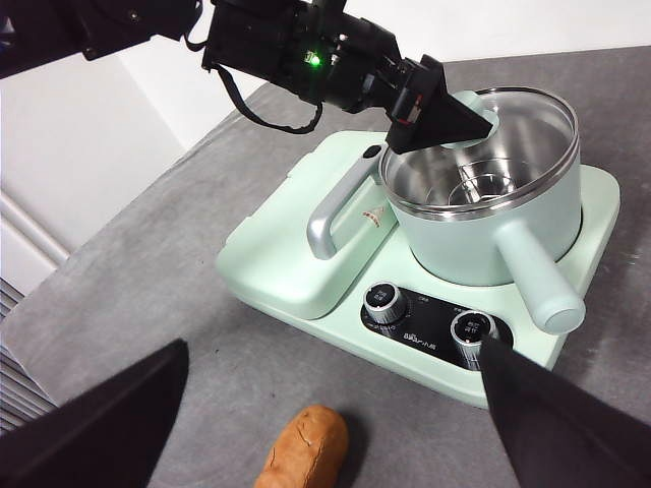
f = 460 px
How much farther the table at pixel [184, 306] is than point [311, 361] from the camera: 14.7 centimetres.
Between the potato at pixel [306, 447] and the table at pixel [184, 306], the distance is 32.5 centimetres.
Seen from the camera, the potato at pixel [306, 447] lies at a depth of 35.8 centimetres.
The camera sees point [597, 68] at a depth of 62.3 centimetres.
